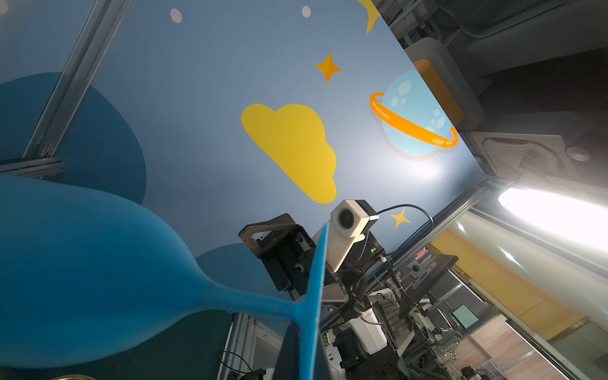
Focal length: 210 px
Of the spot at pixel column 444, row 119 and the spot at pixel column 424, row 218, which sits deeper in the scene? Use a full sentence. Comparing how far the spot at pixel column 444, row 119 and the spot at pixel column 424, row 218 are from the camera, the farther is the spot at pixel column 424, row 218.
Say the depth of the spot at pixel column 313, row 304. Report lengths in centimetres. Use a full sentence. The z-distance from the camera to the spot at pixel column 313, row 304 is 9.5 centimetres.
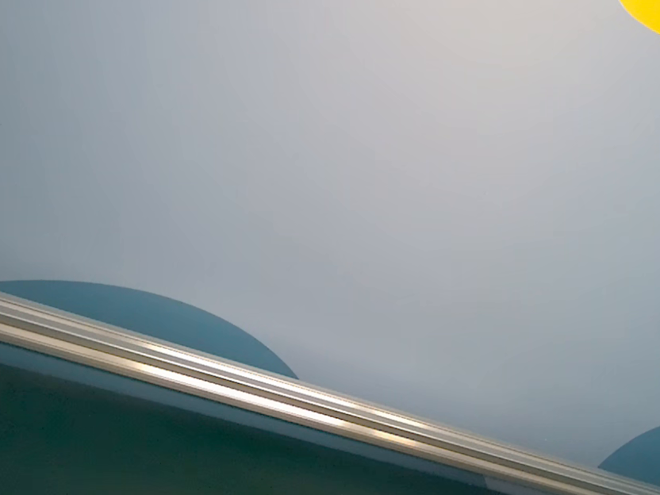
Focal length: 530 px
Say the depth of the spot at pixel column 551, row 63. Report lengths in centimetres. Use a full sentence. The z-distance from the camera to the spot at pixel column 551, row 63 is 45.6 centimetres.
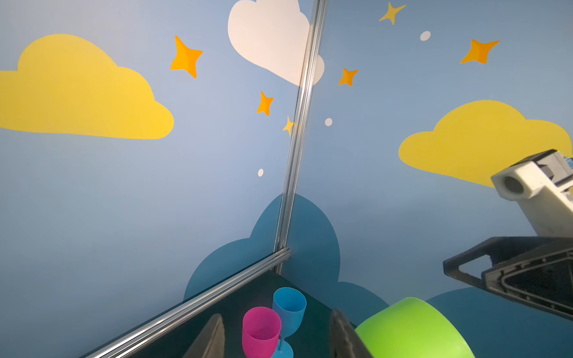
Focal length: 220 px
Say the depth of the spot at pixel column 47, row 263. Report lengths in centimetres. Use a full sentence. The z-distance from the camera to the spot at pixel column 47, row 263 is 32.5 centimetres.
